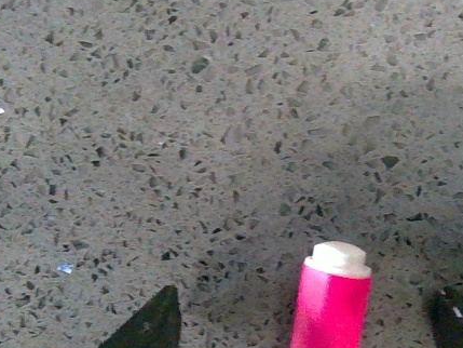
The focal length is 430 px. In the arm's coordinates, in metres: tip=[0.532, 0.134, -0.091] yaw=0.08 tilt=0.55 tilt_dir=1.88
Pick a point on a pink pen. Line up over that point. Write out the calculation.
Pink pen: pixel (336, 277)
Going straight down, the gripper lands at: (297, 303)
Gap right in the image ≈ 0.008 m
Gap up in the image ≈ 0.008 m
Image right, in the arm's axes = (cos(yaw), sin(yaw)) = (cos(0.08), sin(0.08)) = (0.997, 0.080)
Image up, in the arm's axes = (-sin(yaw), cos(yaw)) = (-0.080, 0.997)
Move = gap right × image right + gap up × image up = 0.008 × (0.997, 0.080) + 0.008 × (-0.080, 0.997) = (0.007, 0.009) m
Goal = tip + move = (0.532, 0.134) + (0.007, 0.009) = (0.539, 0.143) m
Length of the move = √(0.007² + 0.009²) = 0.011 m
Lined up before the move (within 0.02 m)? 0.011 < 0.02, so yes
